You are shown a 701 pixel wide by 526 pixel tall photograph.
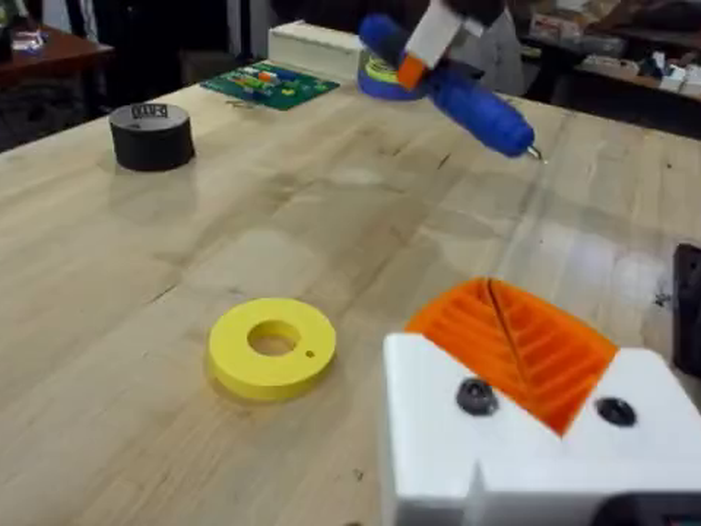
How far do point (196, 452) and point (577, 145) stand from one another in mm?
686

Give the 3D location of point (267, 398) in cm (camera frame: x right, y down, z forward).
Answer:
(-5.3, 8.7, 34.4)

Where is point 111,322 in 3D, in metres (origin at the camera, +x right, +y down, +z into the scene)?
(-0.176, 0.044, 0.394)

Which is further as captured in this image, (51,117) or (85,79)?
(51,117)

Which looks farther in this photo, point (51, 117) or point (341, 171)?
point (51, 117)

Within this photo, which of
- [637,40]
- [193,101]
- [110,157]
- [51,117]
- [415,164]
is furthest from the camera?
[51,117]

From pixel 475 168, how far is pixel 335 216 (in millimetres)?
228

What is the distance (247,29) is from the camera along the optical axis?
2.545 m

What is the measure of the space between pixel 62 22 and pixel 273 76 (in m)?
2.068

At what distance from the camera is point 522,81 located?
1.673 metres

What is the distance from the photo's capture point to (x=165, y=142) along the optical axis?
1.897 ft

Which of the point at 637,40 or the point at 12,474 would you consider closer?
the point at 12,474

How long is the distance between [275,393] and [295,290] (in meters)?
0.118

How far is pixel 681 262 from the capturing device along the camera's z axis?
1.674 feet

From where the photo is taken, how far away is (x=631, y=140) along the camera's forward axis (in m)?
0.805

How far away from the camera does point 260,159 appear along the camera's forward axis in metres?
0.637

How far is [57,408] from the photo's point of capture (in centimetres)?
32.8

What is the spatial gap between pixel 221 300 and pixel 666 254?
1.466 feet

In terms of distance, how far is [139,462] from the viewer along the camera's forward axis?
303 mm

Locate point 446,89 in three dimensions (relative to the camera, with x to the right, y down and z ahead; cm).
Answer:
(8.4, -15.1, 46.4)

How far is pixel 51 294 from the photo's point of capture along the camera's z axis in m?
0.413

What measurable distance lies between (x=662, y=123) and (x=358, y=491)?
180.8 cm

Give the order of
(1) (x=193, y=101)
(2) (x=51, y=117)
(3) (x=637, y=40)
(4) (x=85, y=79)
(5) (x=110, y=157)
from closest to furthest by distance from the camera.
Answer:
(5) (x=110, y=157) → (1) (x=193, y=101) → (3) (x=637, y=40) → (4) (x=85, y=79) → (2) (x=51, y=117)
